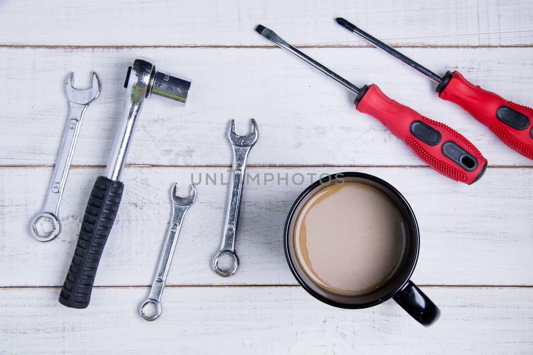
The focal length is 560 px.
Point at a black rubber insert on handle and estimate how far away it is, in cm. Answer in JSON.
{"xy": [91, 242], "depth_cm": 41.0}
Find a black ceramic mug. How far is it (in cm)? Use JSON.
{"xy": [388, 286], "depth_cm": 37.9}
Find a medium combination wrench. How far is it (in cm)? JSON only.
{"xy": [65, 155], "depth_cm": 43.6}
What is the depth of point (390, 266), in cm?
38.8
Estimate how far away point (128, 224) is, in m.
0.44
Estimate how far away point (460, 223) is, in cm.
44.5
